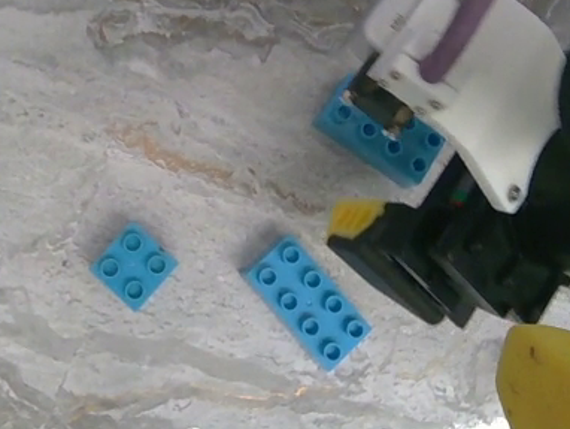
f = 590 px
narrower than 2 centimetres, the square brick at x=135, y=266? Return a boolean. False
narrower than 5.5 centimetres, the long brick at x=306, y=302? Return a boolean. True
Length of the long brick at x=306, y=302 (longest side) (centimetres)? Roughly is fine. 6 centimetres
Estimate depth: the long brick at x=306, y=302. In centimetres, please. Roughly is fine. 29 centimetres
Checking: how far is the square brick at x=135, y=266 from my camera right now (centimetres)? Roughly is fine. 29 centimetres
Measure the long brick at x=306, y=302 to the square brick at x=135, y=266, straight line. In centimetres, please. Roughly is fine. 9 centimetres
